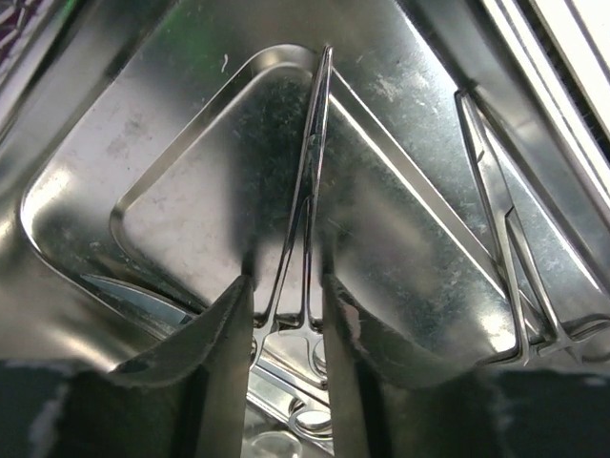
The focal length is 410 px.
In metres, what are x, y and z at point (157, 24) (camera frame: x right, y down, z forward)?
(-0.040, -0.056, 0.111)

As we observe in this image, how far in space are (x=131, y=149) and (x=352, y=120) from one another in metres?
0.07

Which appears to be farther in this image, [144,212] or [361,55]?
[144,212]

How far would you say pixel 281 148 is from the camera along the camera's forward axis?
0.13 meters

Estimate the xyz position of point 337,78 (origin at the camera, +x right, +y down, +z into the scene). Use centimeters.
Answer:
(1.0, -4.4, 12.1)

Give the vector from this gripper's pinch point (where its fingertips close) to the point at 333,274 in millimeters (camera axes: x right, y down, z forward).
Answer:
(17, -2, 5)

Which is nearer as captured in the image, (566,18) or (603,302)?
(566,18)

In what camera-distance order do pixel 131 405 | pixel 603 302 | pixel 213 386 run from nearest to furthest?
pixel 131 405 → pixel 213 386 → pixel 603 302

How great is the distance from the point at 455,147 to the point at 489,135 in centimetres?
1.0

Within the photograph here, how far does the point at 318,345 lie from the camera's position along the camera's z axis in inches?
6.77

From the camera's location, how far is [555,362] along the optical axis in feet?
0.58

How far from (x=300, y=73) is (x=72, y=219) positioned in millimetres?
93

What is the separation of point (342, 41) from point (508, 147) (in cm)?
6.1

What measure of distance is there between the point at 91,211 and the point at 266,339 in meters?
0.08

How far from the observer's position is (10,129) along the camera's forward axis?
84 millimetres

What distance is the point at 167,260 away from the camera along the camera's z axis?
0.494 feet

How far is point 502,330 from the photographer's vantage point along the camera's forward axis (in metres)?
0.17

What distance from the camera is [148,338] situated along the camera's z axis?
16.8 cm

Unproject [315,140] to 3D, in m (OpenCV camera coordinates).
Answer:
(0.003, -0.028, 0.130)

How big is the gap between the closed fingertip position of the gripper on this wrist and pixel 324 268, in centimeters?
1.5

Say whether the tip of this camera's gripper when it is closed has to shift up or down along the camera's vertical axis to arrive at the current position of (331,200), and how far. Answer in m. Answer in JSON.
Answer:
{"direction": "up", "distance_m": 0.028}

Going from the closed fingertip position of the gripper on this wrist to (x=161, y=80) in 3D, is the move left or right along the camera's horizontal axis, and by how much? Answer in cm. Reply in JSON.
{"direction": "left", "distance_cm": 3.5}

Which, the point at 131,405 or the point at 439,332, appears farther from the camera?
the point at 439,332

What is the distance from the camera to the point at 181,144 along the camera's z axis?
0.13 m

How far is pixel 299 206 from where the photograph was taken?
5.54 inches

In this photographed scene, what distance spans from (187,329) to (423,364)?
5.2cm

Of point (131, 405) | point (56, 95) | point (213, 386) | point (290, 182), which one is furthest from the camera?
point (290, 182)
